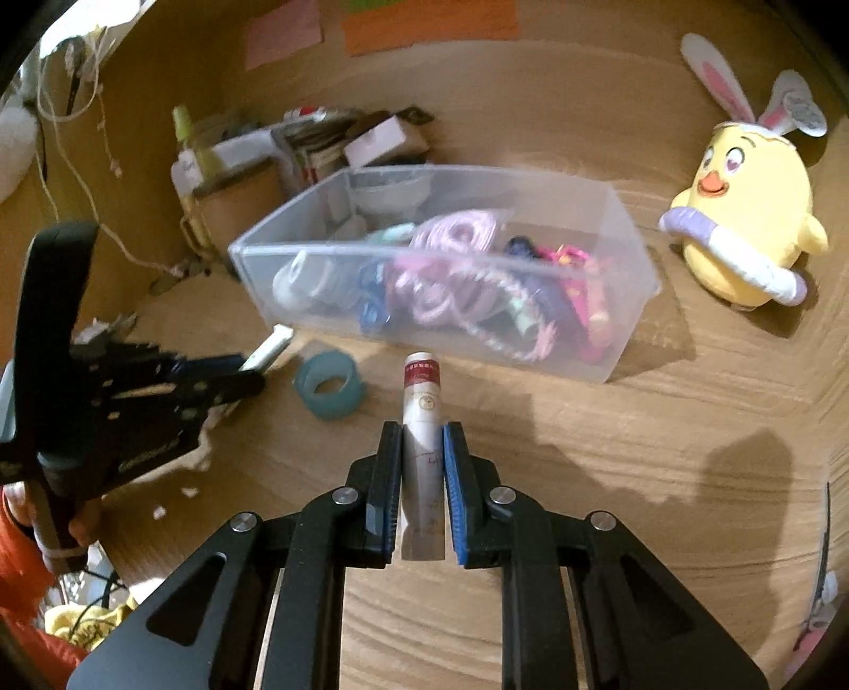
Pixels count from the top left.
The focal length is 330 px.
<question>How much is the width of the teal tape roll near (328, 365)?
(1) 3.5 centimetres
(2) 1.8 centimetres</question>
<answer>1</answer>
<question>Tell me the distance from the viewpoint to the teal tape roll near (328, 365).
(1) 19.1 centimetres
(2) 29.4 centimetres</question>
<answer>1</answer>
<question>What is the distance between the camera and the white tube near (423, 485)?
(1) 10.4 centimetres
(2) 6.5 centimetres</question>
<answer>1</answer>
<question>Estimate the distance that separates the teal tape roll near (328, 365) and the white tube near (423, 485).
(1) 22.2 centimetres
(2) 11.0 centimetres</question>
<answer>2</answer>
